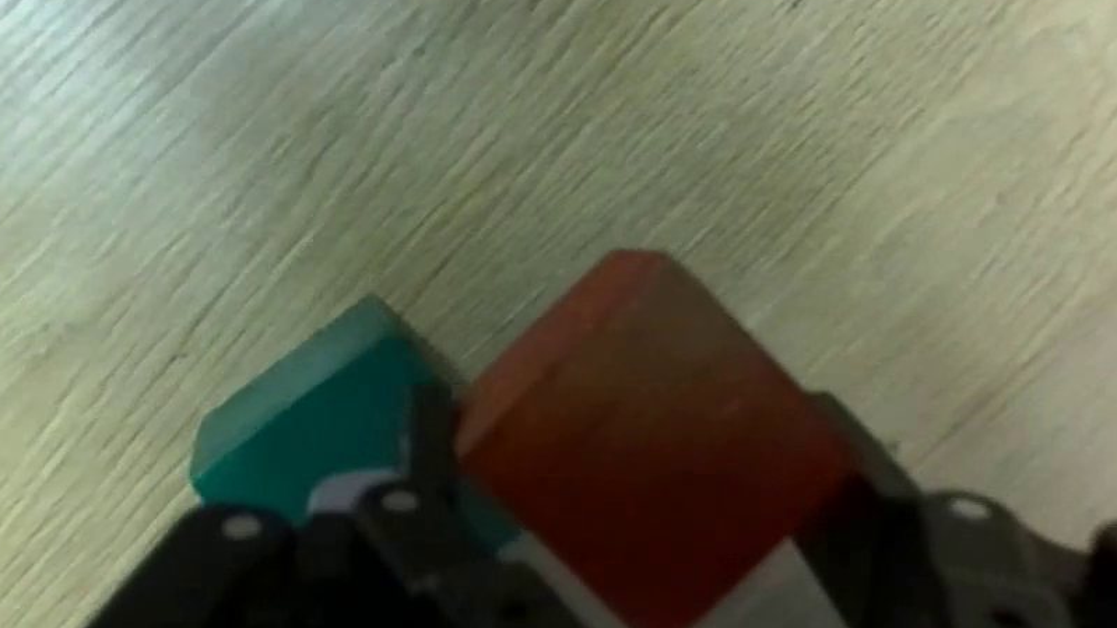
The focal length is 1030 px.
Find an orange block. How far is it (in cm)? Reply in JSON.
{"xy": [654, 451], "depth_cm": 14.3}
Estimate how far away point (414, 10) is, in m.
0.23
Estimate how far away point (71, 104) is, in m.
0.23
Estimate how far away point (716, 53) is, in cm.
24.4
